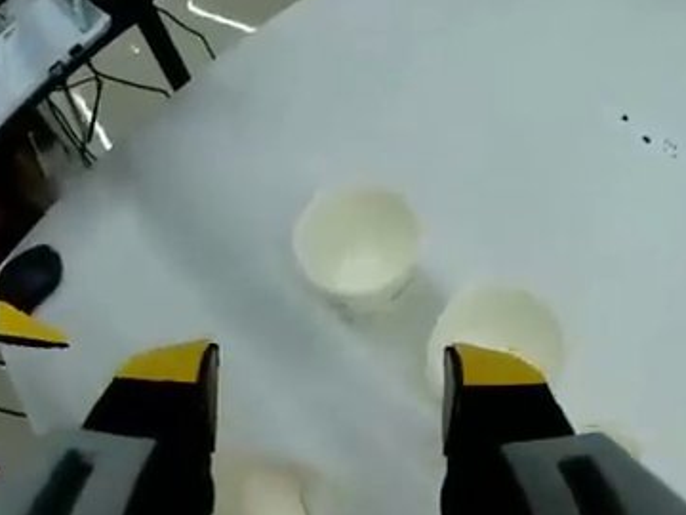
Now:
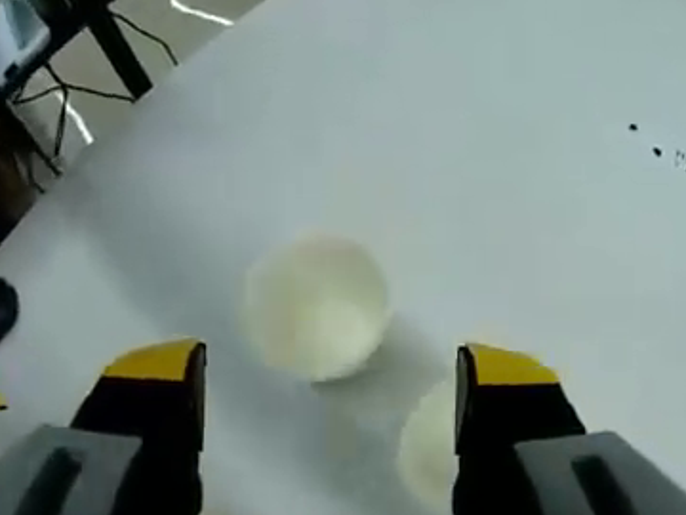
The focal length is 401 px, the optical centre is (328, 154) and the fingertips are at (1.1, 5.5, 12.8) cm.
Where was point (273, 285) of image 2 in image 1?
[321, 222]
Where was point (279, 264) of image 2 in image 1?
[326, 205]
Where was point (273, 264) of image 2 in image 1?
[321, 206]
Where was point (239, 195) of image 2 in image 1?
[277, 169]
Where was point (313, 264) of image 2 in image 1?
[356, 204]
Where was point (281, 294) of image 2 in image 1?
[328, 228]
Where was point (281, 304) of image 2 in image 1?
[328, 235]
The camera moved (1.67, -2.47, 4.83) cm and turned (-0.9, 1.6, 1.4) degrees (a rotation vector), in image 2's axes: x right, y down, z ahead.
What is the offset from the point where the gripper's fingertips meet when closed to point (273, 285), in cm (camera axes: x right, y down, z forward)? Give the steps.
Same point in image 1: (321, 222)
Lens distortion: too large to triangulate
Estimated depth ≈ 18.7 cm
Right of the camera ≈ -2.7 cm
Down from the camera ≈ 6.3 cm
From the fingertips = (right, down, depth) − fingertips = (-2.7, 6.3, 18.7) − (1.1, 5.5, 12.8) = (-3.8, 0.8, 5.9) cm
Is that point where the fingertips would close? no
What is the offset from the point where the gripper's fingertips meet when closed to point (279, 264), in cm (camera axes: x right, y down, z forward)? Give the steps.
Same point in image 1: (326, 205)
Lens distortion: small
Corrected for the turn = (326, 205) rotated by (0.9, -1.6, -1.4) degrees = (316, 199)
Parallax in y = 199 − 264 = -65 px
Pixels from centre = 199 − 154 = 45 px
Depth = (focal length × move down − pixels from centre × move ahead) ÷ parallax = (401 × (-2.47) − 45 × 4.83) ÷ (-65) = (-990.47 − 217.35) ÷ (-65) = -1207.82 ÷ (-65) = 18.6 cm
Right of the camera ≈ -2.4 cm
Down from the camera ≈ 5.2 cm
From the fingertips = (right, down, depth) − fingertips = (-2.4, 5.2, 18.6) − (1.1, 5.5, 12.8) = (-3.5, -0.3, 5.8) cm
Is that point where the fingertips would close? no
